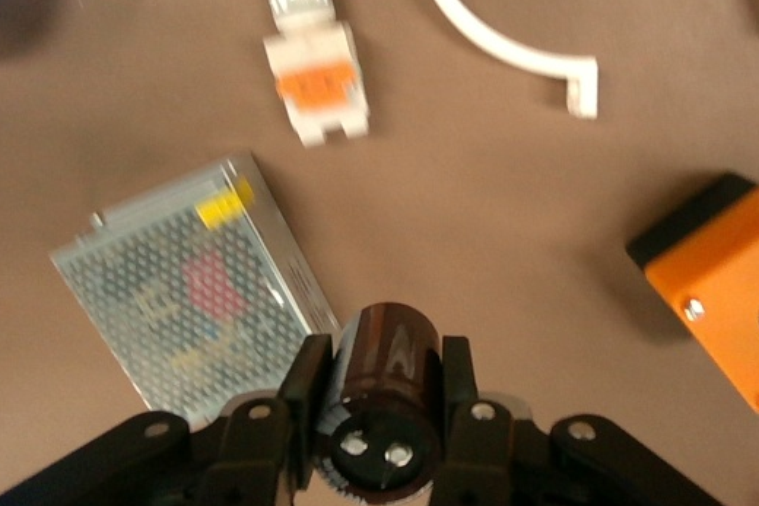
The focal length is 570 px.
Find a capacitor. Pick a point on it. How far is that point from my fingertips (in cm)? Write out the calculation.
Where the fingertips would meet: at (385, 389), depth ~ 16.4 cm
Capacitor: at (378, 430), depth ~ 12.3 cm
Ahead = object depth - fingertip depth = 12.3 - 16.4 = -4.1 cm
Right of the fingertips ~ 0.1 cm
Down from the fingertips ~ -0.6 cm
Total distance = sqrt(ahead**2 + right**2 + down**2) = sqrt((-4.1)**2 + 0.1**2 + (-0.6)**2) = 4.1 cm
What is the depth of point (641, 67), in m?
0.278
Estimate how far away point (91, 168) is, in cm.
29.2
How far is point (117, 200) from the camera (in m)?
0.296
